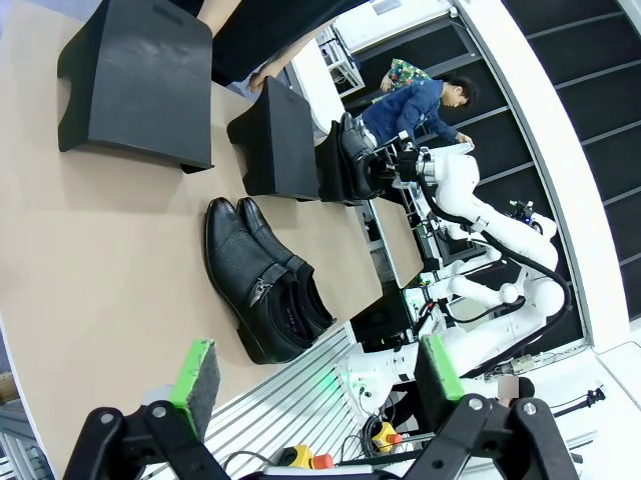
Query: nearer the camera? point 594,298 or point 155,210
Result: point 155,210
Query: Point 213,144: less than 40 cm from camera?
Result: No.
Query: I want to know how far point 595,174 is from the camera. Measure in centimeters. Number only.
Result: 381.3
